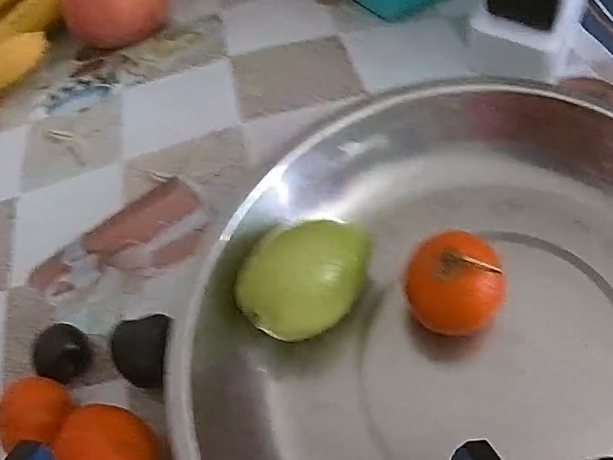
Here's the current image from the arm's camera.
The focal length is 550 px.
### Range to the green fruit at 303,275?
~7.4 in.

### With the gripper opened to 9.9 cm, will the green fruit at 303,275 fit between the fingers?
Yes.

